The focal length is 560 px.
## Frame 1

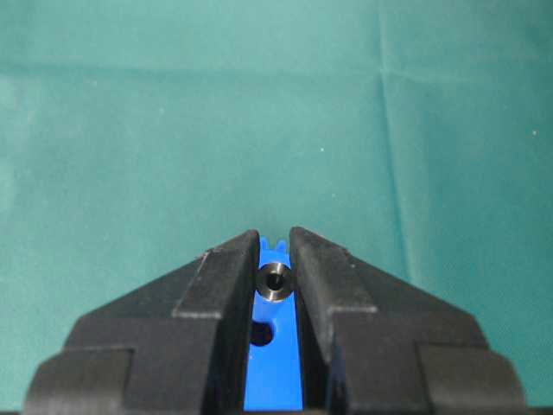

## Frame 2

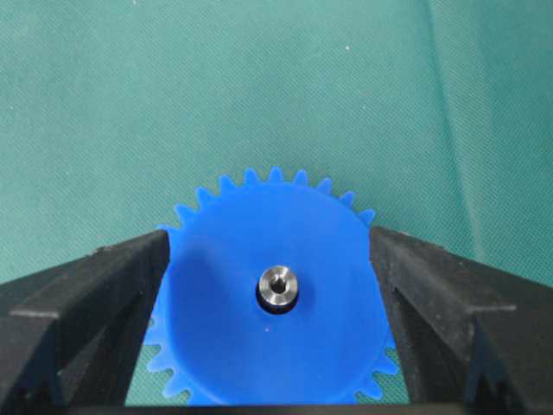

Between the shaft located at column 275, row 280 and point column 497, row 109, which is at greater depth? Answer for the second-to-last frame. point column 497, row 109
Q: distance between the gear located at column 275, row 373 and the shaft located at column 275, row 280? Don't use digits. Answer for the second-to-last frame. eight centimetres
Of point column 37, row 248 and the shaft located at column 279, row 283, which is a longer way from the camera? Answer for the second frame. point column 37, row 248
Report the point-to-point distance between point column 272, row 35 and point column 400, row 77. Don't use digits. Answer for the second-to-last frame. eight centimetres
